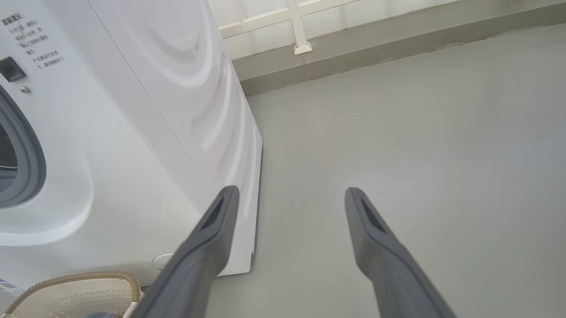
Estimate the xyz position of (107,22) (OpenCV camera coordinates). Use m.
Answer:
(-0.175, -0.136, 0.262)

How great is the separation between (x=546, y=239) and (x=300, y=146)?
52.9 centimetres

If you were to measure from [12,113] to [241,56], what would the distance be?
3.242 ft

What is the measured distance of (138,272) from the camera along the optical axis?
19.61 inches

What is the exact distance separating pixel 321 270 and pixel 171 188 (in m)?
0.302

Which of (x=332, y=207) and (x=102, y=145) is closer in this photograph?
(x=102, y=145)

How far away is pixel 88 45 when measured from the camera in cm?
23.8

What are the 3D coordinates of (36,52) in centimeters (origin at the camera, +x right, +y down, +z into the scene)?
(-21.3, -9.2, 22.5)

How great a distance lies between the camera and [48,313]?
0.488 m

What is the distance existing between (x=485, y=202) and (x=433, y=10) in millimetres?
879

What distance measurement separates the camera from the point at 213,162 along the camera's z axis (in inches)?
17.63

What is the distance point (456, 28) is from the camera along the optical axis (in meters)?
0.889

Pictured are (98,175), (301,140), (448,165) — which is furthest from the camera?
(301,140)

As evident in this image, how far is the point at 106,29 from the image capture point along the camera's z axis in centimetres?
26.1

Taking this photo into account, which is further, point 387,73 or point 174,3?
point 387,73

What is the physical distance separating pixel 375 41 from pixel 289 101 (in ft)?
1.270

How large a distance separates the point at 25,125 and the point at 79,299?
0.370 meters

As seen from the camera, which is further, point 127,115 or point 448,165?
point 448,165

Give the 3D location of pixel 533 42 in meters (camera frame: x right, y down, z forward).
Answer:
(0.773, -0.358, 0.798)

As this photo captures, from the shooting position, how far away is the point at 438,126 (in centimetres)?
66.4

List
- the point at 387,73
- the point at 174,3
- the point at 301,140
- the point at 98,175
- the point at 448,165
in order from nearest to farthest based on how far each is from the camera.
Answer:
the point at 98,175 < the point at 174,3 < the point at 448,165 < the point at 301,140 < the point at 387,73

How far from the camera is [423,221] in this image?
1.646 ft

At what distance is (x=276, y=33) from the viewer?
1.108m
